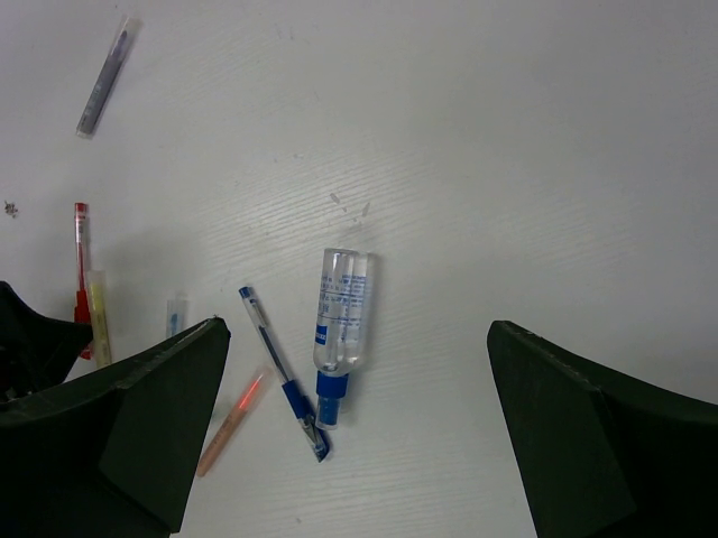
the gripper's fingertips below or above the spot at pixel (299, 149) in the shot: Below.
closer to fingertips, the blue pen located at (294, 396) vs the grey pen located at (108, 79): The blue pen.
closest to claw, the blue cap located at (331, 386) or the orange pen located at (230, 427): The blue cap.
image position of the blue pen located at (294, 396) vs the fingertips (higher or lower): Lower.
